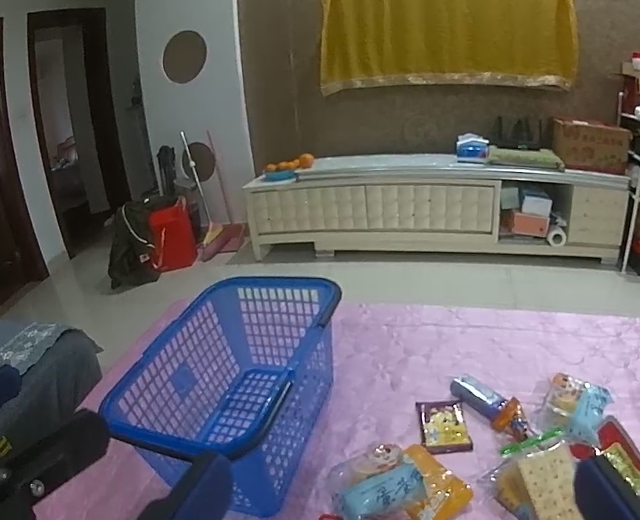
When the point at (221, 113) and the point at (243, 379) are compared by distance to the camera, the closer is the point at (243, 379).
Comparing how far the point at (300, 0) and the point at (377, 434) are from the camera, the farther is the point at (300, 0).
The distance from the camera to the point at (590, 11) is one hundred thirty-four centimetres.
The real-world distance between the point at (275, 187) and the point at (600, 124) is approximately one hundred forty-seven centimetres.
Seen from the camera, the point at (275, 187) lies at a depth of one hundred eighty-two centimetres.
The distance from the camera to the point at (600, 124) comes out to one hundred forty-three centimetres.
